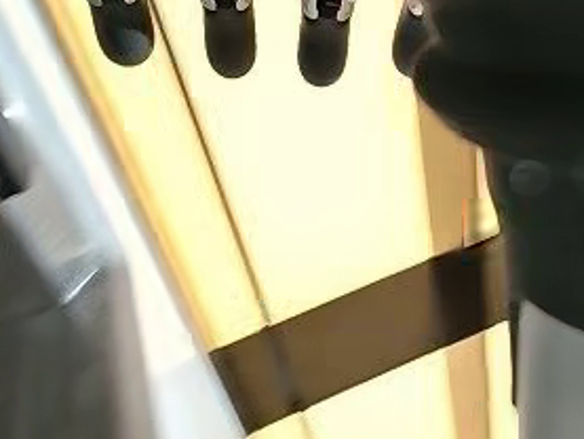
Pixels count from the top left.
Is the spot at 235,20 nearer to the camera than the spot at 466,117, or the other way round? spot at 466,117
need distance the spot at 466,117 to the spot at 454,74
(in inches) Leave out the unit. 0.2
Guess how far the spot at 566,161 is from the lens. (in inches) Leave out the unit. 2.6
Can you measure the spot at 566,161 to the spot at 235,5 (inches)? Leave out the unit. 5.0
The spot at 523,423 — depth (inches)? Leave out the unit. 3.8
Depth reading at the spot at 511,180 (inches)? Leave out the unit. 2.9
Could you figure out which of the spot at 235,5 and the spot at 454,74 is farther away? spot at 235,5
